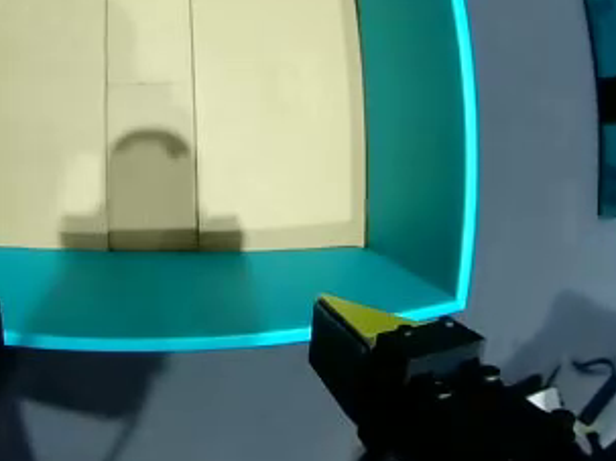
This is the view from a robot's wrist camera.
Depth reading at the point at (517, 195)? Tell me briefly.
Answer:
Close to 44.5 centimetres.
Farther one, the point at (96, 267) or the point at (96, 449)? Tell me briefly.
Answer:
The point at (96, 449) sits farther back.
Along the viewing direction, how far away is the point at (41, 397)? Tell me briefly.
Answer:
The depth is 31.9 centimetres.
How far away from the viewer does the point at (509, 319) sit? Tell me briefly.
Answer:
The point at (509, 319) sits about 48.0 centimetres away.
